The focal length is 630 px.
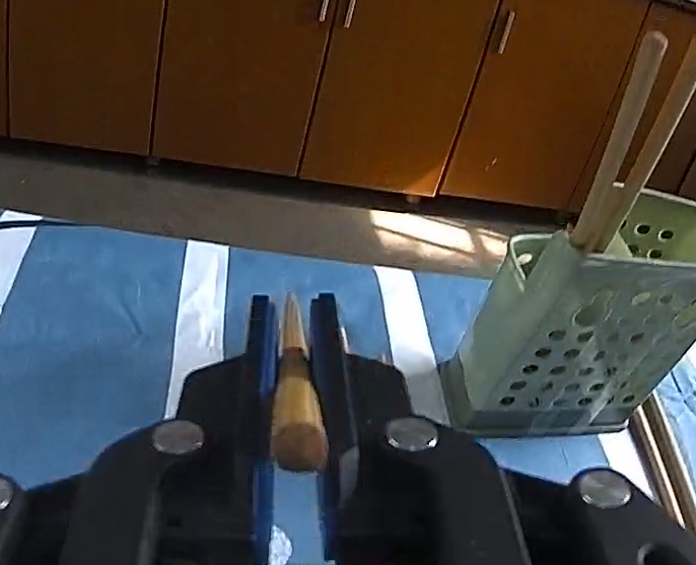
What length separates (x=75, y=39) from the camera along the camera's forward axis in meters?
1.25

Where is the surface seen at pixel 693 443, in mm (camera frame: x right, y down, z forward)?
(244, 124, 386)

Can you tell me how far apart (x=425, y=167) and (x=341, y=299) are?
1.26 m

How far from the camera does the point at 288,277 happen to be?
1.372 feet

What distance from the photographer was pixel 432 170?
1.63m

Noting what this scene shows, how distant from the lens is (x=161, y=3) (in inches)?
48.44

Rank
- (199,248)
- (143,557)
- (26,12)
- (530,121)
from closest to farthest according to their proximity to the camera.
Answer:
(143,557)
(199,248)
(26,12)
(530,121)

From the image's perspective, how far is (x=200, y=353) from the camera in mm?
350

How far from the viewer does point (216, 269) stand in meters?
0.41

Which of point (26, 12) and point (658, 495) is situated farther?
point (26, 12)

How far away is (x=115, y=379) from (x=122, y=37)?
119.2cm

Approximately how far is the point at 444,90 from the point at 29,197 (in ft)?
3.44

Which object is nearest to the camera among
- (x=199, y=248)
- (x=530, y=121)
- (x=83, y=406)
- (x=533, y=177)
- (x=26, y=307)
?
(x=83, y=406)

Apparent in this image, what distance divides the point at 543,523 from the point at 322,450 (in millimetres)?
33

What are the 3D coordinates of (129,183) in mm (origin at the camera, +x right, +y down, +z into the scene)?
(-551, -241, 1492)

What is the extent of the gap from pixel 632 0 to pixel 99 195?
142.8 centimetres

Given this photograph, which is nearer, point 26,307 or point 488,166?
point 26,307

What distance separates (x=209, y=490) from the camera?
0.08 m

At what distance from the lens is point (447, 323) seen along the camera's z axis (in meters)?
0.43

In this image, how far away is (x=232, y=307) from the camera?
0.39m

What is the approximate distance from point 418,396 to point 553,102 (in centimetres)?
136.2

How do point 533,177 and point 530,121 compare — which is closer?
point 530,121

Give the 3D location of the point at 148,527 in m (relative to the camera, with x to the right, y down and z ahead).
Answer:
(-0.022, 0.030, 0.067)
